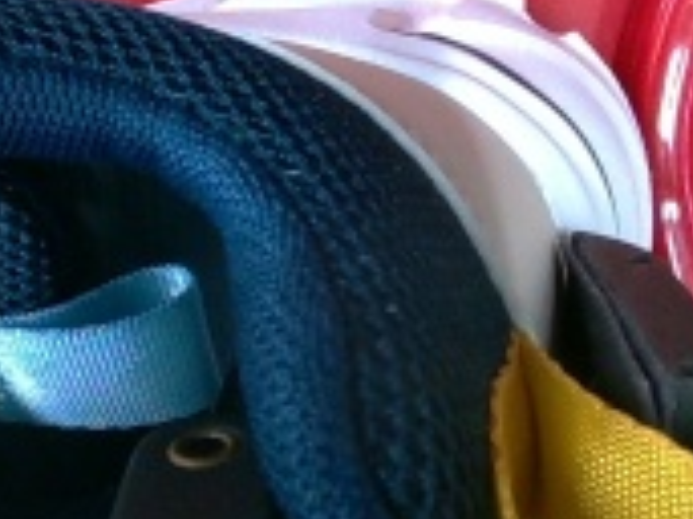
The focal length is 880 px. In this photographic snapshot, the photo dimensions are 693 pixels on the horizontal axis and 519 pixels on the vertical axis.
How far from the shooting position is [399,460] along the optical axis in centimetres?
6.9

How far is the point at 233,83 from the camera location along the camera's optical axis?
0.079 metres

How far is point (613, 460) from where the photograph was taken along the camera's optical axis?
7.2 cm

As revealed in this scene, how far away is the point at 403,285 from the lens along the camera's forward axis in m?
0.076

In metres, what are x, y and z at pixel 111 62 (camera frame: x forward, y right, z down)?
(0.078, -0.021, -0.017)

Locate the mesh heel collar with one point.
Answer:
(338, 293)

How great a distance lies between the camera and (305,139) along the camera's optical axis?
0.259 feet

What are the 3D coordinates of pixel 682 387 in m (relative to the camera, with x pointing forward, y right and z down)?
(0.073, 0.029, 0.011)

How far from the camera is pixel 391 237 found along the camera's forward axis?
0.077m

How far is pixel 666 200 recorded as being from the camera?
0.141 m

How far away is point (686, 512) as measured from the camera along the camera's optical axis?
0.065 meters
